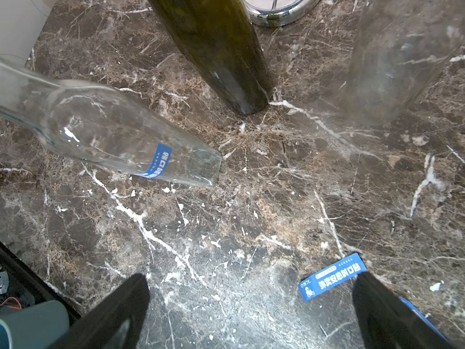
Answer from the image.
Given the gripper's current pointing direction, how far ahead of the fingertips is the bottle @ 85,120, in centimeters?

It's 8.6cm.

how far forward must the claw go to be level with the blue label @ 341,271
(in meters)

0.113m from the fingertips.

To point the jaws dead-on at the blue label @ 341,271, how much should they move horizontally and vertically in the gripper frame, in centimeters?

Shift 10.3cm to the right and 13.6cm down.

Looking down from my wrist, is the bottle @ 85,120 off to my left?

yes

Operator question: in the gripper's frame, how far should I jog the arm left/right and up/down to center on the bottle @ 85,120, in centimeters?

Move the gripper 11.7cm to the left and 4.1cm up.

